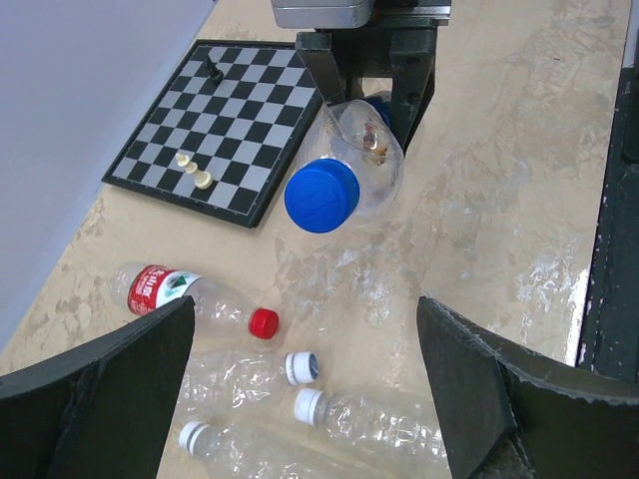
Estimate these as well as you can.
If the only one of the blue cap @ (322, 192) and the bottle @ (141, 288) left unmoved is the one nearest the lens, is the bottle @ (141, 288) left unmoved?
No
Held up as a printed transparency and seen from its printed side, which side of the bottle @ (141, 288) would the blue cap @ (322, 192) be on, right or left?
Right
Which way, left or right in the camera's view, would the bottle @ (141, 288) move if kicked on the side turned toward the blue cap @ (322, 192)?
Left
